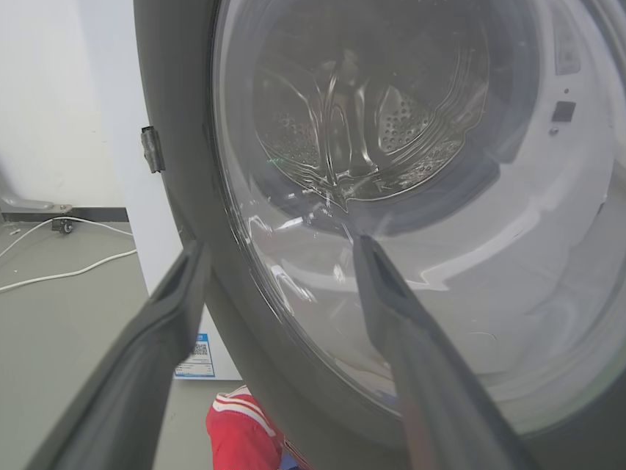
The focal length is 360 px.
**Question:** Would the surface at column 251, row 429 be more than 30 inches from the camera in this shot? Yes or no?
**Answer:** no

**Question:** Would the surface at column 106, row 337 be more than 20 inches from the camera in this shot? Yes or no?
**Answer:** yes

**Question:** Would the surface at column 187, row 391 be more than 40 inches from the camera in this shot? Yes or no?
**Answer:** no

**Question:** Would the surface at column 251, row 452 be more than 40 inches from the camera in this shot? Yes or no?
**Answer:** no

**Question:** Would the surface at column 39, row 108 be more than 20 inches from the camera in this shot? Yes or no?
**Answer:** yes

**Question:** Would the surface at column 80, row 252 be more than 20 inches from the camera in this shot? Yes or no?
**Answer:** yes

